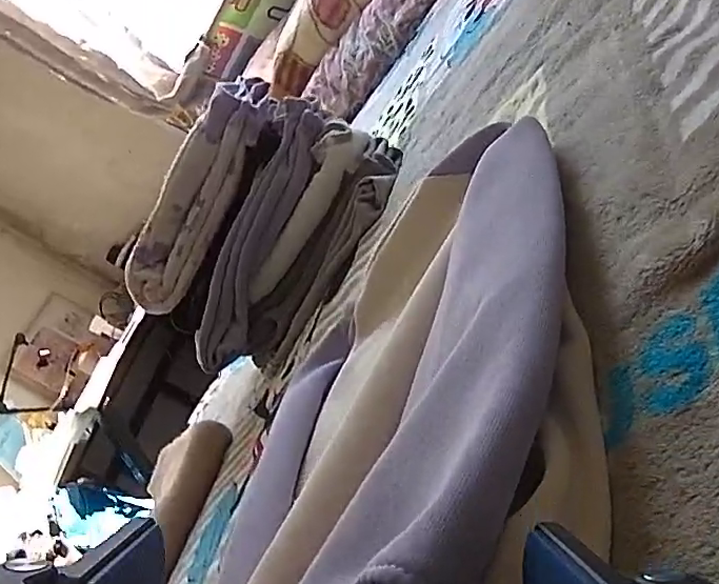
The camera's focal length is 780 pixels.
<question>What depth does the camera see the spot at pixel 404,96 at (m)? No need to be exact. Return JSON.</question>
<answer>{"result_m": 1.04}</answer>
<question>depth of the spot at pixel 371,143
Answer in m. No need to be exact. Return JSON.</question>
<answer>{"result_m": 0.78}</answer>
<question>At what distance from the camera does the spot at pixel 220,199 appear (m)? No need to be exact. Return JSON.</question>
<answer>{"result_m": 0.77}</answer>
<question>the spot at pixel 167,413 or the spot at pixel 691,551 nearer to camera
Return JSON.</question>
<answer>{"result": "spot at pixel 691,551"}</answer>
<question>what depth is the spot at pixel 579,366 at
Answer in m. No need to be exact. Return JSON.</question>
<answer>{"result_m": 0.22}</answer>
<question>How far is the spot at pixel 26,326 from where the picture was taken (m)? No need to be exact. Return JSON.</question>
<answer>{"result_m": 2.38}</answer>
